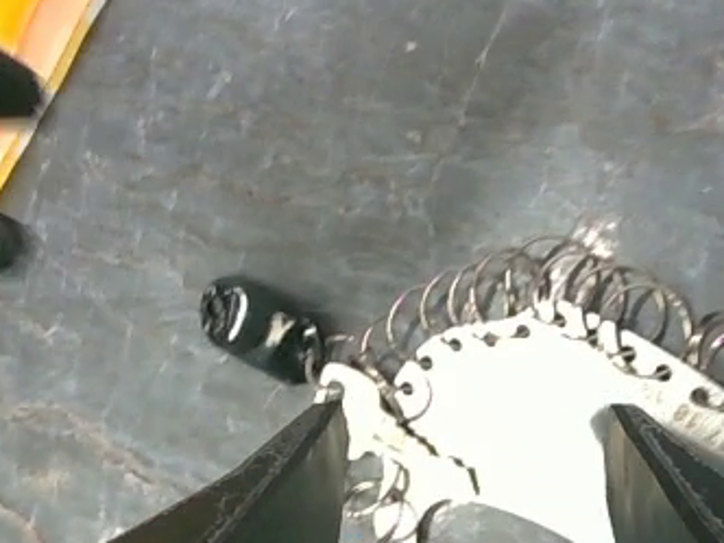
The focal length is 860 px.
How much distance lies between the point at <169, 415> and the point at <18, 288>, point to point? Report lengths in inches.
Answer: 3.2
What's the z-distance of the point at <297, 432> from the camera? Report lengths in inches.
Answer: 5.3
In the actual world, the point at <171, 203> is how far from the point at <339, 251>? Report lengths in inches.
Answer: 2.6
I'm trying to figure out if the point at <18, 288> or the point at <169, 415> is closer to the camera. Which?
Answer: point at <169, 415>
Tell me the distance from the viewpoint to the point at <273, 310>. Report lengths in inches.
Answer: 9.9
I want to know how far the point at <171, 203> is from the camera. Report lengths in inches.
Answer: 11.1
